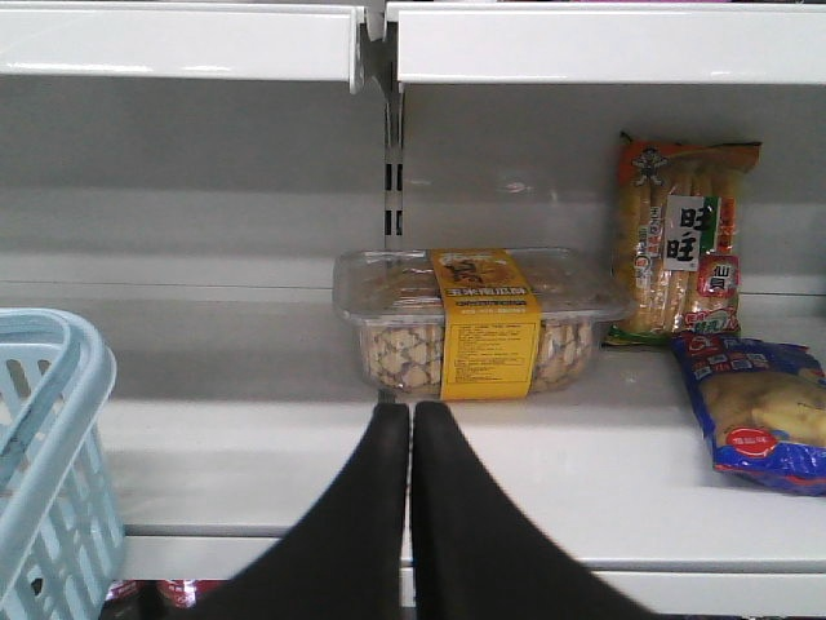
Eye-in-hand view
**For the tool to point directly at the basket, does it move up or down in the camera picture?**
down

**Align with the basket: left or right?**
left

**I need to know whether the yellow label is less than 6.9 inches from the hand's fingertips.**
No.

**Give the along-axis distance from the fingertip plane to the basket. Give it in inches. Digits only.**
5.6

